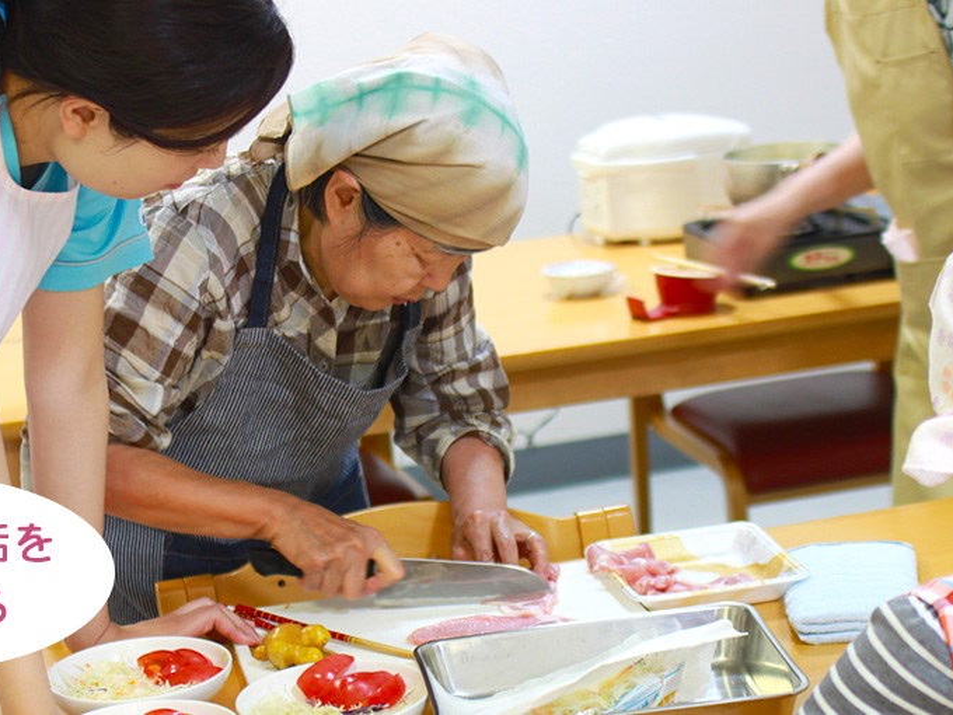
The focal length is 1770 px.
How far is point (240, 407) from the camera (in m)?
1.935
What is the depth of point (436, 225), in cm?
175.8
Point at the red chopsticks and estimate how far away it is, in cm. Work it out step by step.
Position in the image: (341, 637)
Endpoints: (233, 609), (415, 656)
Apparent span = √((415 - 233)² + (656 - 609)²) = 188 px
True span ≈ 18.5 cm
Distance from the camera = focal length × true span / apparent span = 1770 × 18.5 / 188 = 174.2 cm
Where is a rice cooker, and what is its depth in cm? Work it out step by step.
Position in the image: (655, 173)
Endpoints: (582, 202), (749, 136)
Apparent span = √((749 - 582)² + (202 - 136)²) = 180 px
True span ≈ 30.8 cm
Distance from the camera = focal length × true span / apparent span = 1770 × 30.8 / 180 = 302.9 cm
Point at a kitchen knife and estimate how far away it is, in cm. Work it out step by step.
Position in the image: (429, 581)
Endpoints: (250, 562), (547, 588)
Apparent span = √((547 - 250)² + (588 - 562)²) = 298 px
True span ≈ 29.9 cm
Distance from the camera = focal length × true span / apparent span = 1770 × 29.9 / 298 = 177.6 cm
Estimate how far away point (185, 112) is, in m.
1.358
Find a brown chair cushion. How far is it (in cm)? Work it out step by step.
Position in the image: (799, 428)
Endpoints: (672, 418), (890, 426)
Apparent span = √((890 - 672)² + (426 - 418)²) = 218 px
True span ≈ 34.6 cm
Distance from the camera = focal length × true span / apparent span = 1770 × 34.6 / 218 = 280.9 cm
